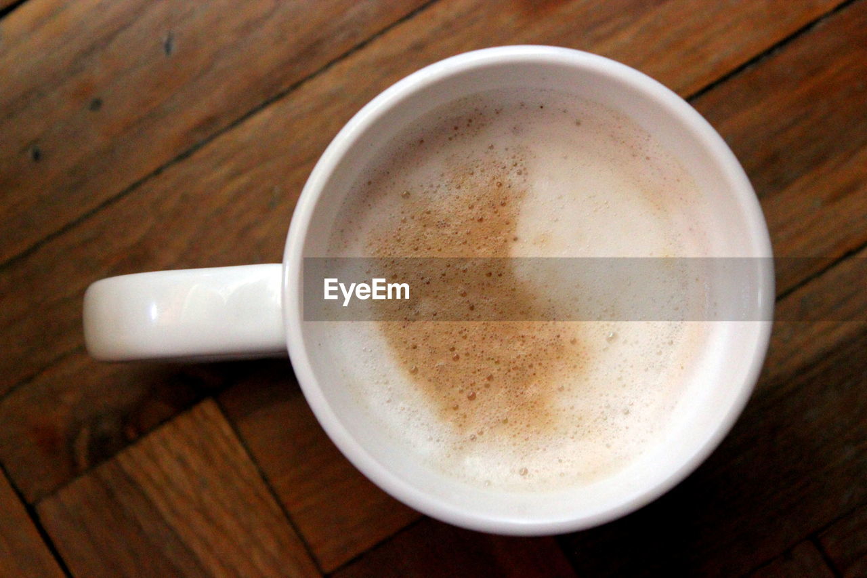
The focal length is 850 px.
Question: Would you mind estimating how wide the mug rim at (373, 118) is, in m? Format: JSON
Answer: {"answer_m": 0.082}

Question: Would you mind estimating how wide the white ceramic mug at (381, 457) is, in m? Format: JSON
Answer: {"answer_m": 0.079}

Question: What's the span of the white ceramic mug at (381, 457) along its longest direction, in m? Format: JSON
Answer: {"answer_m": 0.118}

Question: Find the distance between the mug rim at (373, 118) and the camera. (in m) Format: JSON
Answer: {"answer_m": 0.143}

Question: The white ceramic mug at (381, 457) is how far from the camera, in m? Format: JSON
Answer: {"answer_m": 0.149}

